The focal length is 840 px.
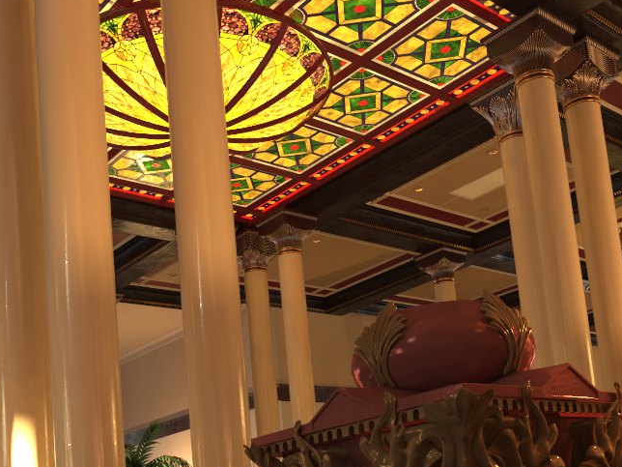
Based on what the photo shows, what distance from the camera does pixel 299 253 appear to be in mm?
12253

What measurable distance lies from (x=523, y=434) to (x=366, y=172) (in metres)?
10.7

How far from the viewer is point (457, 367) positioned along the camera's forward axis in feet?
3.97

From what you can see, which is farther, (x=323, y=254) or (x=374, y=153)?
(x=323, y=254)

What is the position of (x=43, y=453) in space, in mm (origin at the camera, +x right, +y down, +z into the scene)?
(-1539, 1262, 4770)

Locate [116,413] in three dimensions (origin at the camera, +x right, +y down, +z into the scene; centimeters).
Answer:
(-99, 91, 426)

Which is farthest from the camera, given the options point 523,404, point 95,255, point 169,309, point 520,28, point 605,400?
point 169,309

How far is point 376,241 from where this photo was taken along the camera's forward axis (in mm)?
13787

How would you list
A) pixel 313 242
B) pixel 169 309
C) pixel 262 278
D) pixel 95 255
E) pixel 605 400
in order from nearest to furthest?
pixel 605 400
pixel 95 255
pixel 262 278
pixel 313 242
pixel 169 309

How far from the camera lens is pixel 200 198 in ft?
16.9

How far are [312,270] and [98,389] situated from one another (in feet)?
38.2

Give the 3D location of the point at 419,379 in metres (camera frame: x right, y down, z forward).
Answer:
(0.16, 0.21, 1.23)

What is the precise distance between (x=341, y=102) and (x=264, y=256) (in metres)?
3.39

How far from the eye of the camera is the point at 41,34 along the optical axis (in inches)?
194

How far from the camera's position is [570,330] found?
749cm

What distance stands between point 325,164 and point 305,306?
77.8 inches

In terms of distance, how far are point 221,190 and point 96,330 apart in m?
1.27

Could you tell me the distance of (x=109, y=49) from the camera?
8.38 metres

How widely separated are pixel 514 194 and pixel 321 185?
353 centimetres

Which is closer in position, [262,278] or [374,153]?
[374,153]

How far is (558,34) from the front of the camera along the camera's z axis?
27.8ft

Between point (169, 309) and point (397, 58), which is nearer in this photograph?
point (397, 58)

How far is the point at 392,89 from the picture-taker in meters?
10.0
